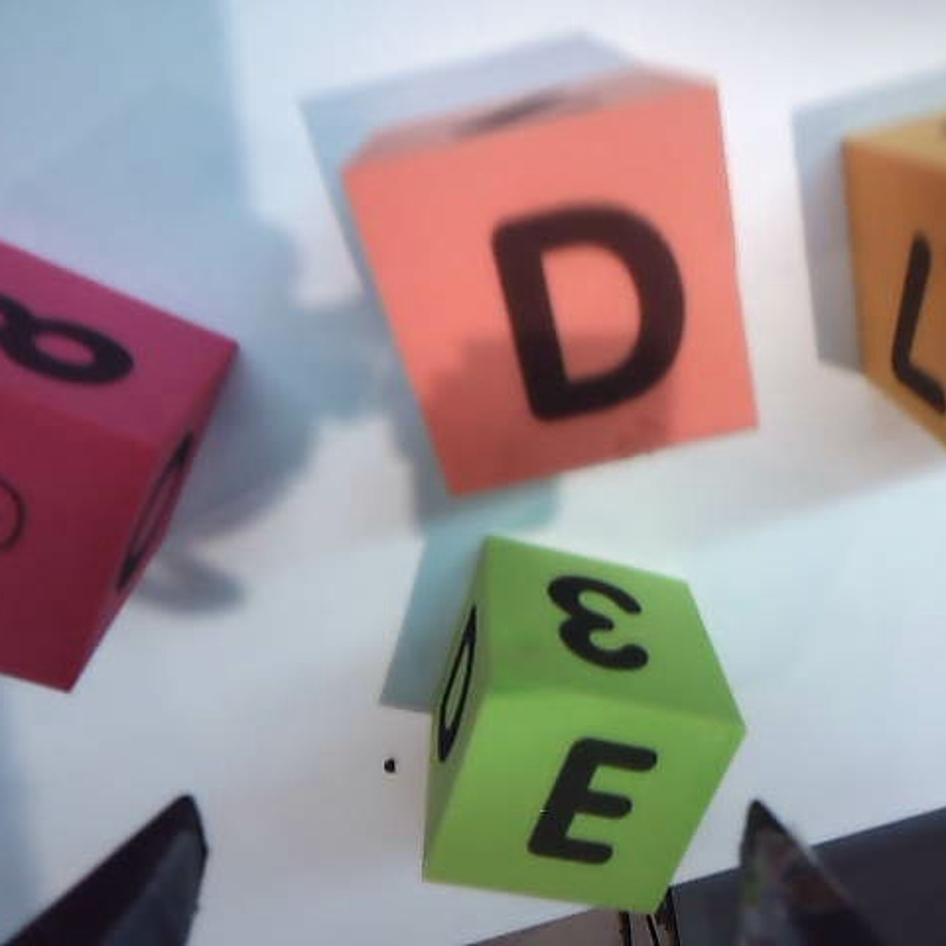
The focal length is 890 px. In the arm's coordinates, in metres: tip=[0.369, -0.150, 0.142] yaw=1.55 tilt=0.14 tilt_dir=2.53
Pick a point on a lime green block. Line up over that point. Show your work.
Lime green block: at (586, 728)
Where the gripper would land: (477, 468)
Gap right in the picture ≈ 0.020 m
Gap up in the picture ≈ -0.032 m
Picture right, in the arm's axes = (cos(yaw), sin(yaw)) = (cos(1.55), sin(1.55)) = (0.021, 1.000)
Picture up, in the arm's axes = (-sin(yaw), cos(yaw)) = (-1.000, 0.021)
Move = gap right × picture right + gap up × picture up = 0.020 × (0.021, 1.000) + (-0.032) × (-1.000, 0.021) = (0.032, 0.019) m
New position = tip + move = (0.369, -0.150) + (0.032, 0.019) = (0.401, -0.131) m
Distance to move = √(0.032² + 0.019²) = 0.037 m
Lined up before the move (within 0.02 m)? 0.037 ≥ 0.02, so no
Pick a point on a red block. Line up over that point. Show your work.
Red block: at (64, 395)
Where the gripper would land: (477, 468)
Gap right in the picture ≈ -0.060 m
Gap up in the picture ≈ 0.032 m
Picture right, in the arm's axes = (cos(yaw), sin(yaw)) = (cos(1.55), sin(1.55)) = (0.021, 1.000)
Picture up, in the arm's axes = (-sin(yaw), cos(yaw)) = (-1.000, 0.021)
Move = gap right × picture right + gap up × picture up = -0.060 × (0.021, 1.000) + 0.032 × (-1.000, 0.021) = (-0.033, -0.059) m
New position = tip + move = (0.369, -0.150) + (-0.033, -0.059) = (0.336, -0.209) m
Distance to move = √((-0.033)² + (-0.059)²) = 0.068 m
Lined up before the move (within 0.02 m)? 0.068 ≥ 0.02, so no
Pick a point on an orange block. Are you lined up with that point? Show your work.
Orange block: at (546, 235)
Where the gripper would land: (477, 468)
Gap right in the picture ≈ 0.010 m
Gap up in the picture ≈ 0.056 m
Picture right, in the arm's axes = (cos(yaw), sin(yaw)) = (cos(1.55), sin(1.55)) = (0.021, 1.000)
Picture up, in the arm's axes = (-sin(yaw), cos(yaw)) = (-1.000, 0.021)
Move = gap right × picture right + gap up × picture up = 0.010 × (0.021, 1.000) + 0.056 × (-1.000, 0.021) = (-0.056, 0.011) m
New position = tip + move = (0.369, -0.150) + (-0.056, 0.011) = (0.313, -0.139) m
Distance to move = √((-0.056)² + 0.011²) = 0.057 m
Lined up (within 0.02 m)? 0.057 ≥ 0.02, so no
